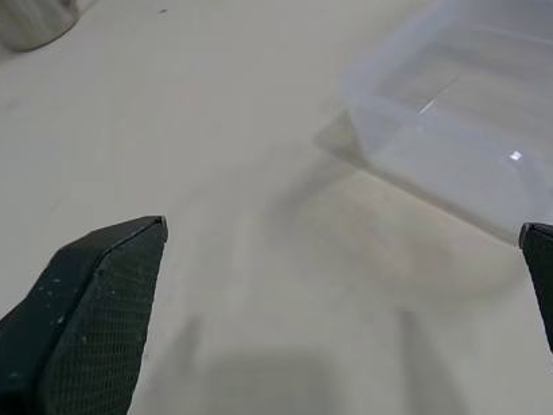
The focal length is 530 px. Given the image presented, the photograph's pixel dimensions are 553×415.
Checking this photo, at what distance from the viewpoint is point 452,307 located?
7.48 inches

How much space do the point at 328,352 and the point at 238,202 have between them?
10.2 centimetres

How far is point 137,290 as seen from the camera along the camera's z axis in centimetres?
8.9

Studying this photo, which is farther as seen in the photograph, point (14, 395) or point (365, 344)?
point (365, 344)

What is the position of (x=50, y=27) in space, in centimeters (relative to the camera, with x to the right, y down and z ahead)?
(-20.7, -16.5, 49.2)

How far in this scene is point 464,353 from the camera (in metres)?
0.176

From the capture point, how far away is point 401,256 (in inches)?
8.44

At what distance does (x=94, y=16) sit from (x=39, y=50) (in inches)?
2.50

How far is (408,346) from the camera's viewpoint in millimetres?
185

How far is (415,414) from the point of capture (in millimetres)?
167

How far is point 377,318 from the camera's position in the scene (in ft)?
0.647

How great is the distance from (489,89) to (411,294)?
0.436ft

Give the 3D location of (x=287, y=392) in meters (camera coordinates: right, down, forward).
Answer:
(0.004, 0.066, 0.187)

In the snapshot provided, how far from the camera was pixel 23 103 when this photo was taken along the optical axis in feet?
1.474

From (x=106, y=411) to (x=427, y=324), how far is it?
13.8 cm

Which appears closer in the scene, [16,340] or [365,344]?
[16,340]

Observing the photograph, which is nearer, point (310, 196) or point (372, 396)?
point (372, 396)

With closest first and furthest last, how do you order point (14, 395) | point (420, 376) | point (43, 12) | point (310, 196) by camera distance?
1. point (14, 395)
2. point (420, 376)
3. point (310, 196)
4. point (43, 12)

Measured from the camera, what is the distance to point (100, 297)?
7.4 cm

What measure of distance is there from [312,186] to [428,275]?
80 millimetres

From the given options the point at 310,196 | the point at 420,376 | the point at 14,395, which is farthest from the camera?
the point at 310,196

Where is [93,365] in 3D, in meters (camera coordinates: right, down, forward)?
(-0.024, 0.021, 0.072)
